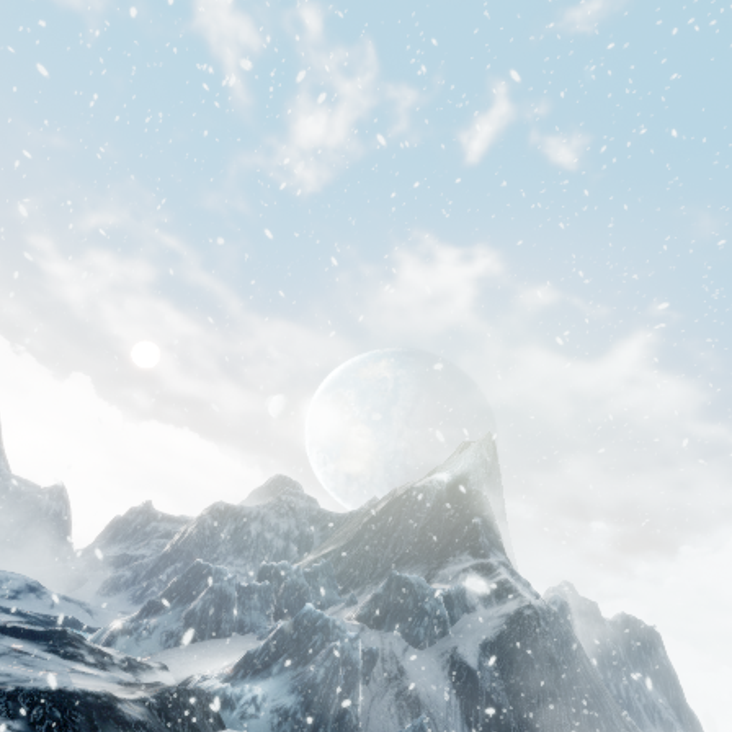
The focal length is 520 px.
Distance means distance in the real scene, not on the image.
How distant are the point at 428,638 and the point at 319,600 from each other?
48.7 ft

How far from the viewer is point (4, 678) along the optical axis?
48.5 ft

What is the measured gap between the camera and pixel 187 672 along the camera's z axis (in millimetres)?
28141

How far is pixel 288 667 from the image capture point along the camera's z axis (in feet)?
83.6

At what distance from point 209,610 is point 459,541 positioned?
24177mm

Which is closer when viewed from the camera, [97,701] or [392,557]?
[97,701]

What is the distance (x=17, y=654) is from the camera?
65.9 ft

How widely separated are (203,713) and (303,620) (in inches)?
399

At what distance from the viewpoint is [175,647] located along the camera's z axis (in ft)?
106

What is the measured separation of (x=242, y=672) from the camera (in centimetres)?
2490

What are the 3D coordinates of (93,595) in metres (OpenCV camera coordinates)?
(-40.88, 35.65, 74.29)

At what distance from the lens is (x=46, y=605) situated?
161ft

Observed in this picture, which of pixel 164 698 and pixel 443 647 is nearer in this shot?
pixel 164 698

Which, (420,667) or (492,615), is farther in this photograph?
(492,615)

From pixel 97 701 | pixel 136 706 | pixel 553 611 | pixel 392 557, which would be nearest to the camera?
pixel 97 701

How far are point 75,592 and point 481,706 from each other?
70295 millimetres

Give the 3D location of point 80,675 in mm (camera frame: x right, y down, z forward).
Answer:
(-11585, 12876, 19722)

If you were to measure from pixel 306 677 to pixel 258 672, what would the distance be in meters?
2.56

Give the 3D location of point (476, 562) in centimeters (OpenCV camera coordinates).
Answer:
(944, 1757, 4329)

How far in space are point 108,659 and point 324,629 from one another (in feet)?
36.4

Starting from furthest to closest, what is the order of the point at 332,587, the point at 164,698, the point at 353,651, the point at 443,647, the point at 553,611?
the point at 332,587, the point at 553,611, the point at 443,647, the point at 353,651, the point at 164,698

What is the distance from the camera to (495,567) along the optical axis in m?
42.4

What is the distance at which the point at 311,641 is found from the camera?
27224 mm
